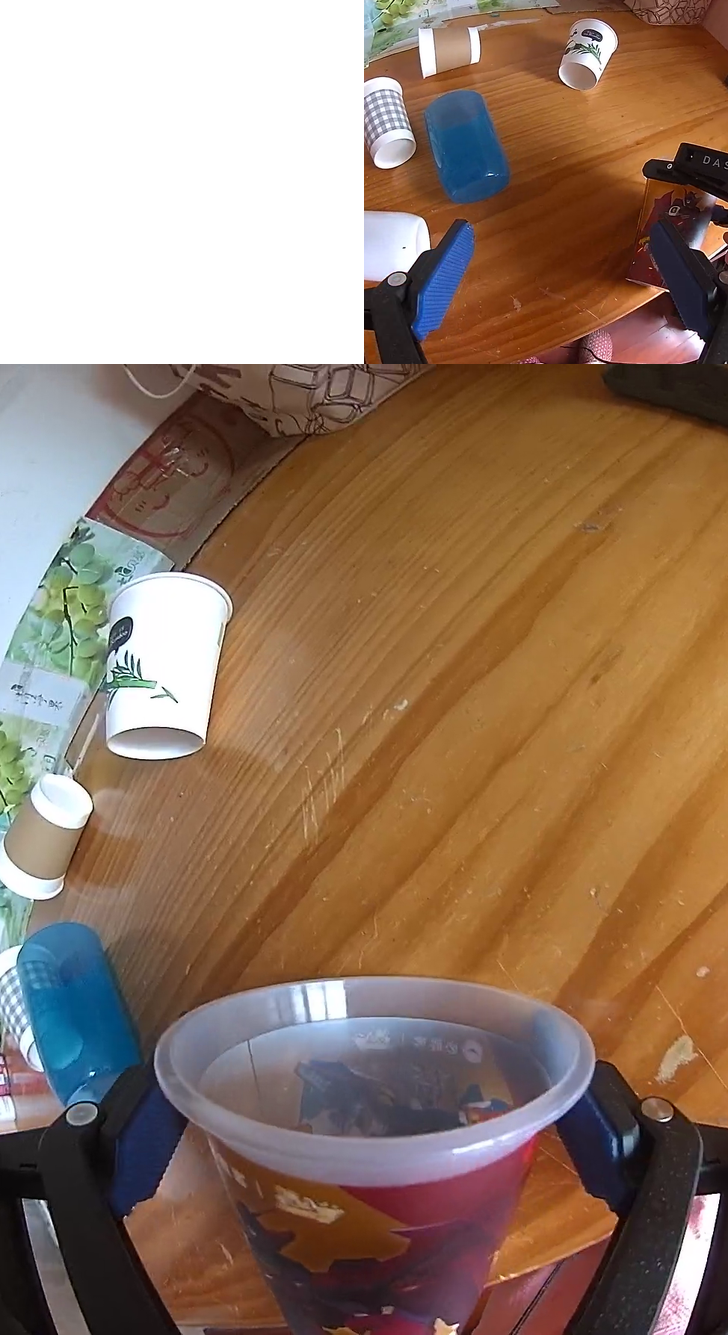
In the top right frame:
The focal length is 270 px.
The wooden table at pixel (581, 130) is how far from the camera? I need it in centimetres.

~32.9 cm

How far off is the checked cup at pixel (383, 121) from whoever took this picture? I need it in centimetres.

~23.3 cm

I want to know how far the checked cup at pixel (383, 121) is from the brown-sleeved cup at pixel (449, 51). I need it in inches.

~5.3 in

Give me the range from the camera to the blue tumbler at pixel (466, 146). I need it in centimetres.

~23.7 cm

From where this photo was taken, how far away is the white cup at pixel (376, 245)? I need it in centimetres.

~17.5 cm

